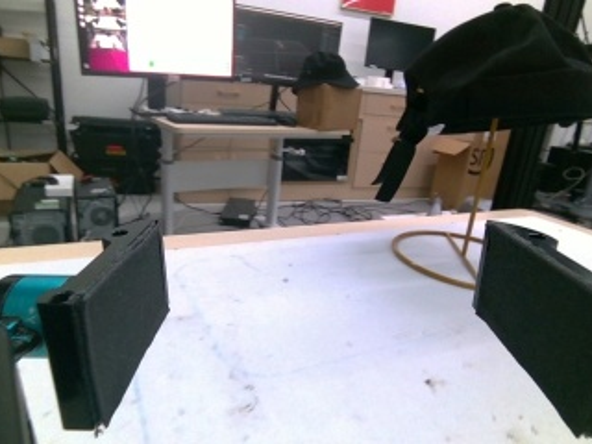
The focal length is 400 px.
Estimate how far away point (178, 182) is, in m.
1.843
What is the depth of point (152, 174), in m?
2.651
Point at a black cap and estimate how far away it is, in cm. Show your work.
Position in the image: (322, 69)
Edges: (322, 52), (324, 81)
Size in the image = sqrt((324 - 322)^2 + (81 - 52)^2) = 29 px
Actual size: about 12.0 cm
Distance from the camera = focal length * actual size / size in the image = 400 * 12.0 / 29 = 165.5 cm
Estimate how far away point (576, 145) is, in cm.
352.7
